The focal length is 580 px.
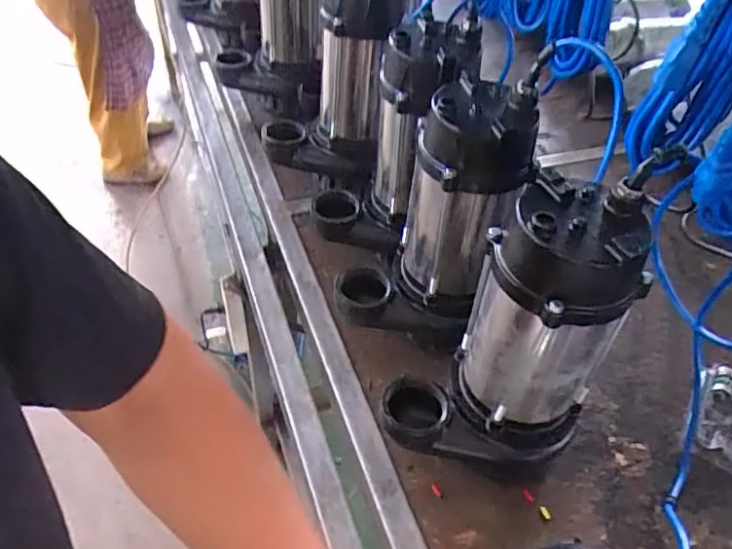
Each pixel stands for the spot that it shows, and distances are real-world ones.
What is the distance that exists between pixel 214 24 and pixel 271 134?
1.939 ft

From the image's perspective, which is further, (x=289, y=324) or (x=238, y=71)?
(x=238, y=71)

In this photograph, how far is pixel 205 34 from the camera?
4.814 ft

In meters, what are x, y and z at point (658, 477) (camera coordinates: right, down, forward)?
(0.348, 0.241, 0.692)

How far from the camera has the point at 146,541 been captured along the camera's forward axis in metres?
1.368

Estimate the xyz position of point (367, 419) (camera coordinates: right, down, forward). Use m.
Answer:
(0.002, 0.182, 0.732)

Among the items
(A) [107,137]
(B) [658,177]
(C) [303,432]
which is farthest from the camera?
(A) [107,137]

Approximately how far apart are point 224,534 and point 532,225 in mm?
321

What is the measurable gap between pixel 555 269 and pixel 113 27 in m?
1.840

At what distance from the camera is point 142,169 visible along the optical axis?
7.783 ft

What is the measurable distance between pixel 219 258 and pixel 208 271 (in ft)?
0.320

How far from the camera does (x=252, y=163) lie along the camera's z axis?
105.6cm

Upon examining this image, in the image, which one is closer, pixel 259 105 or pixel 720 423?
pixel 720 423

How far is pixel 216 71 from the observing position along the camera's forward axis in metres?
1.275

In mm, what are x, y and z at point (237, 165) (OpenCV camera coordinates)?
(-243, -205, 1096)

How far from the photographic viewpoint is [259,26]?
116.7cm

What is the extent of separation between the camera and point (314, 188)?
100.9 centimetres

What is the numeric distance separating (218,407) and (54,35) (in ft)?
6.398

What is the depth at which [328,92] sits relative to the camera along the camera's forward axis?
1017 millimetres

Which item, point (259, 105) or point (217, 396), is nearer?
point (217, 396)

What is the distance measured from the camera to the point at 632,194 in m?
0.484

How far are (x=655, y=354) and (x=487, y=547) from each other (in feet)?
1.235

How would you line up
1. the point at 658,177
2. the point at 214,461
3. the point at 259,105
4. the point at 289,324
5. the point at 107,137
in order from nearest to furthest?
the point at 214,461
the point at 658,177
the point at 289,324
the point at 259,105
the point at 107,137
